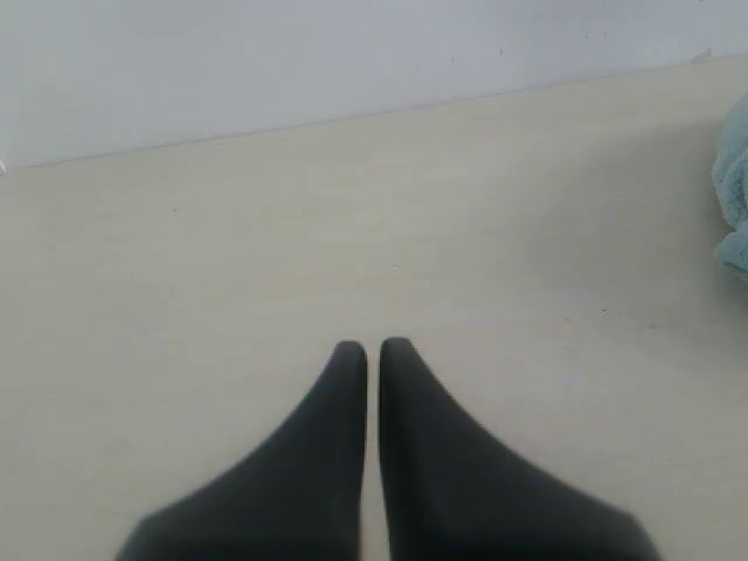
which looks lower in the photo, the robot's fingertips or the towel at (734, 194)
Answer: the robot's fingertips
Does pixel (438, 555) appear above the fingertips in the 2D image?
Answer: no
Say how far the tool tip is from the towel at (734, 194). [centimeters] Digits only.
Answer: 34.5
